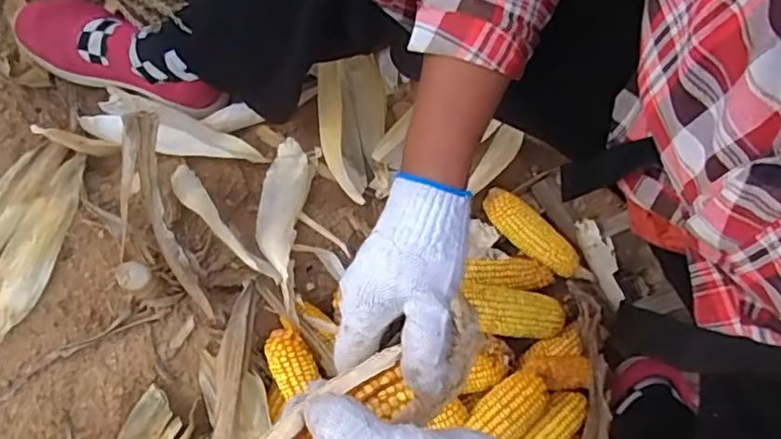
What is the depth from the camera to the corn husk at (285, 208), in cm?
70.0
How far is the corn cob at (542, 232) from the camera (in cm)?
73.3
